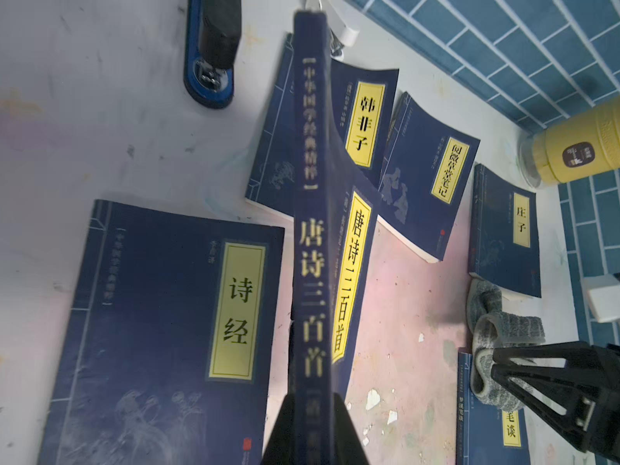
Is point (553, 248) in excess of 280 millimetres from the lens?

yes

Is point (177, 25) in excess of 100 millimetres from the lens?

yes

Is point (602, 99) in excess of 400 millimetres from the lens?

yes

Is point (247, 271) in excess of 90 millimetres from the lens?

yes

Is point (200, 174) in excess of 480 millimetres from the lens?

no

Is point (101, 252) in excess of 390 millimetres from the lens?

no

